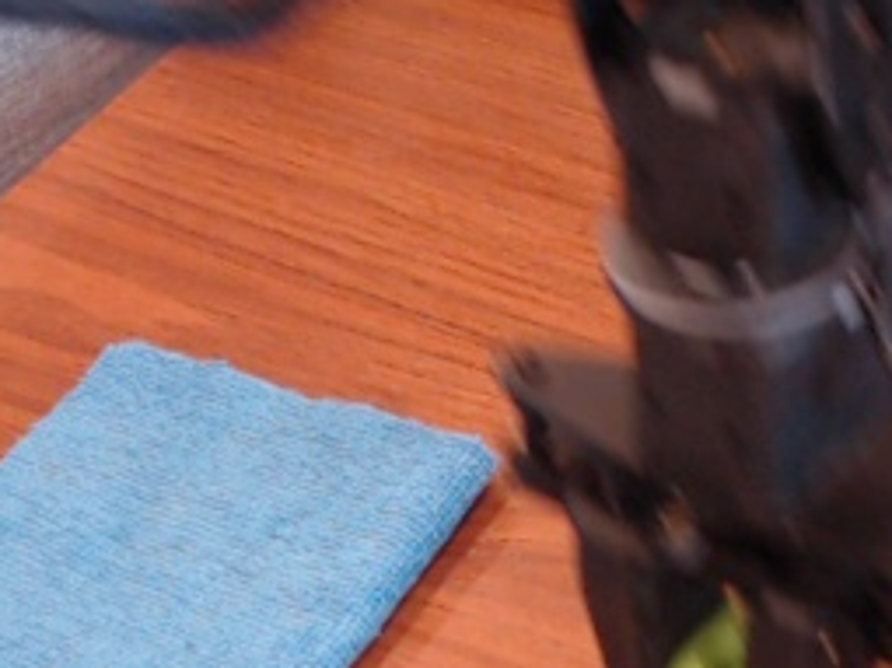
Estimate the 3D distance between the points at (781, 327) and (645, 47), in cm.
4.6
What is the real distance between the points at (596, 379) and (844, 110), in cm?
9.5
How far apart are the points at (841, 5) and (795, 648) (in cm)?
11.5
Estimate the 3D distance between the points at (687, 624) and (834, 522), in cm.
6.0
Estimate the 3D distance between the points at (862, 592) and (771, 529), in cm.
2.0
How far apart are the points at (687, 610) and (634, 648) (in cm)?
1.5
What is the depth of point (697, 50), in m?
0.306
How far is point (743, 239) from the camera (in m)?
0.313
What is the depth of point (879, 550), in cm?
34.2
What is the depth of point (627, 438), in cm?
36.4
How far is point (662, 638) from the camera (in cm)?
39.1
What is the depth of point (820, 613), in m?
0.352
